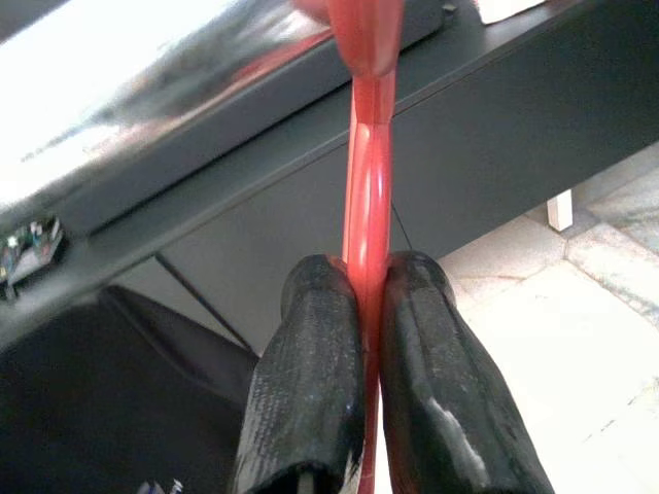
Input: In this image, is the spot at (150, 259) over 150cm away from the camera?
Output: no
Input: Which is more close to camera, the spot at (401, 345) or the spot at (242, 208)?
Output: the spot at (401, 345)
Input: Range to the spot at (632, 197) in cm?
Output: about 98.7cm
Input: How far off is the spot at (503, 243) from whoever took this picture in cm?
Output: about 106.5cm
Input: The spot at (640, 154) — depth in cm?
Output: about 106.3cm
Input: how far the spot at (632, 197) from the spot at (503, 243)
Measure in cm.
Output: about 31.0cm
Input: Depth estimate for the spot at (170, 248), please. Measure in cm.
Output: about 67.3cm
